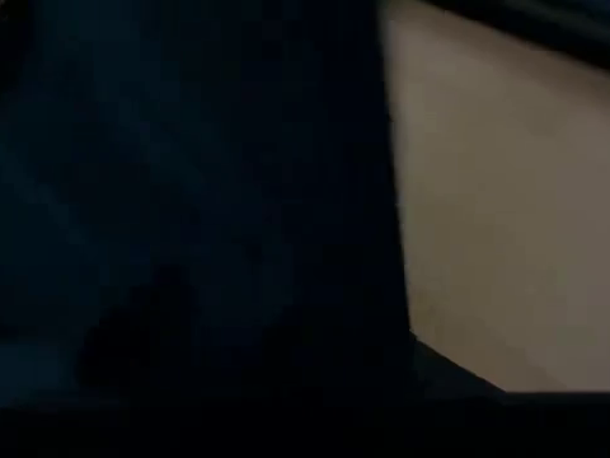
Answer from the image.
1. Is the point at (451, 88) less than 50 cm from the camera? True or false?
True
2. distance the point at (506, 144) and the point at (451, 88)
(Unit: centimeters)
They're about 4.4 cm apart.
3. depth from camera for the point at (562, 101)
(Unit: centimeters)
19.9 cm.
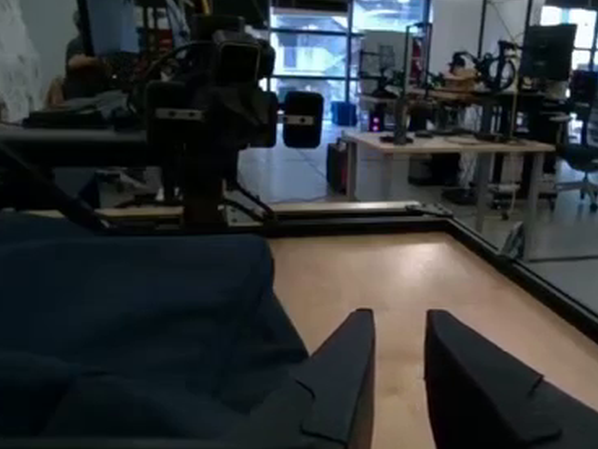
4. Is the point at (498, 350) less than 11 cm from the camera? True or false?
True
5. distance the point at (275, 220) and the point at (452, 326)
(Unit: centimeters)
They're about 67.5 cm apart.
6. depth from camera for the point at (452, 326)
(Unit: centimeters)
9.2 cm.
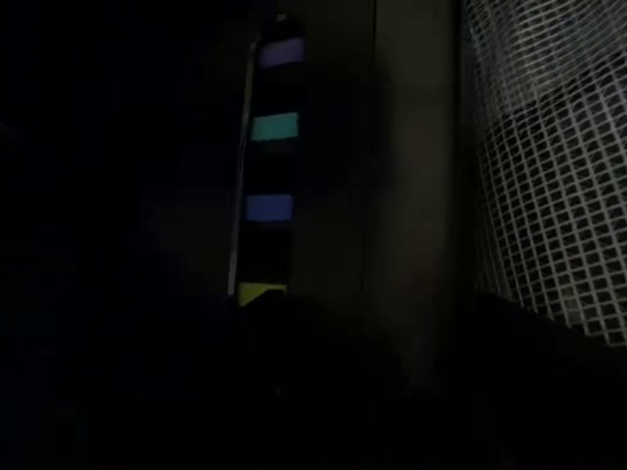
7. Is the point at (327, 244) less than 6 cm from the camera? True or false?
False
8. distance the point at (327, 244) and the point at (316, 234)
(Unit: centimeters)
They're about 0.4 cm apart.
9. depth from camera for the point at (508, 24)
(Unit: centimeters)
12.7 cm.
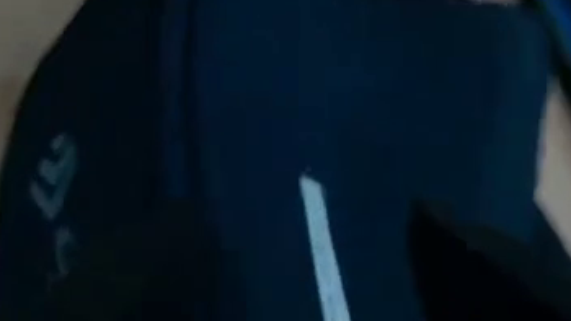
10. Is the point at (535, 289) less than 3 cm from the camera? True or false?
False
11. distance the point at (193, 240) and the point at (535, 289)
(Unit: centimeters)
They're about 5.3 cm apart.
12. depth from camera for the point at (557, 85)
(Unit: centimeters)
51.0 cm.
